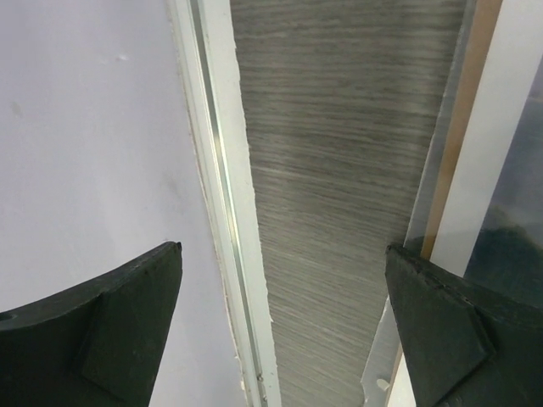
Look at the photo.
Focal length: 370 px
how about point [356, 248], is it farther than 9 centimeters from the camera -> yep
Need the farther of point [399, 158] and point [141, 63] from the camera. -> point [141, 63]
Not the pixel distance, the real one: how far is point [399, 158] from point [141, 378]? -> 10.9 centimeters
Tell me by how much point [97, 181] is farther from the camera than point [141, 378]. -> 10.4 centimeters
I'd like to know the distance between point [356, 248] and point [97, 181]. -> 15.1 centimeters
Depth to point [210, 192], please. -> 26.6 centimeters
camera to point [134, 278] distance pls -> 10.5 centimeters
